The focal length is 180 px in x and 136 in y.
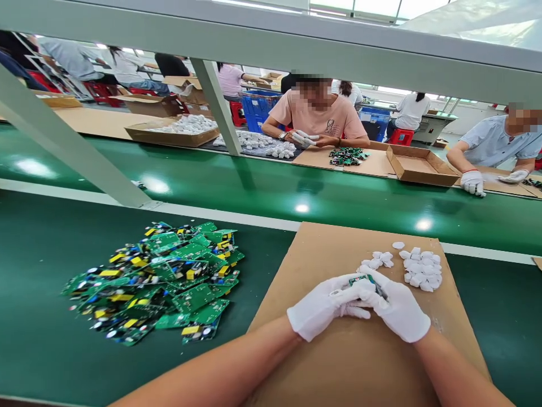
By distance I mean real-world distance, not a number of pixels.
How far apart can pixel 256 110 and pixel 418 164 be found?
297.7cm

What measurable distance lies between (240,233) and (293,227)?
0.13 metres

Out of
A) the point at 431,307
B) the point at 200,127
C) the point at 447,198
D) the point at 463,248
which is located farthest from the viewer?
the point at 200,127

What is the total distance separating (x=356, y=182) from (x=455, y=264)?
54.0 cm

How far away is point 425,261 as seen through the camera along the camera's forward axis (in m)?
0.27

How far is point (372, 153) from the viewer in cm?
85.3

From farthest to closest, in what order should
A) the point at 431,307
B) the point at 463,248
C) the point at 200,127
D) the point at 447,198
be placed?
the point at 200,127 > the point at 447,198 > the point at 463,248 > the point at 431,307

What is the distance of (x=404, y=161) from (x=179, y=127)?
1.16m

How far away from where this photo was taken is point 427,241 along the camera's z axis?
1.129ft

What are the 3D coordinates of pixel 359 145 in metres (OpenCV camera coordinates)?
(0.480, -0.446, 0.909)

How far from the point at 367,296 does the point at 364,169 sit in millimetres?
659

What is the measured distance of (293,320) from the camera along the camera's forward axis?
240mm

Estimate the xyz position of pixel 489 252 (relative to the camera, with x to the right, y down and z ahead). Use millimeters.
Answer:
(566, 180, 285)

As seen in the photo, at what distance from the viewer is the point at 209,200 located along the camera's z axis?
4.535 feet

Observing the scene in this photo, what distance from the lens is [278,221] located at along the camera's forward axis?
498 mm

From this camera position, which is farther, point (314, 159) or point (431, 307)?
point (314, 159)

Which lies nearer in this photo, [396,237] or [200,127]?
[396,237]

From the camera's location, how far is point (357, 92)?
2.34 meters

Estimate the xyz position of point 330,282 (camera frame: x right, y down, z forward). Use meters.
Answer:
(0.090, 0.169, 0.270)

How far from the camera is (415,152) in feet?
2.57

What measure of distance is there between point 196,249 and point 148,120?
1.08 m

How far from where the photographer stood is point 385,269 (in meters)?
0.32
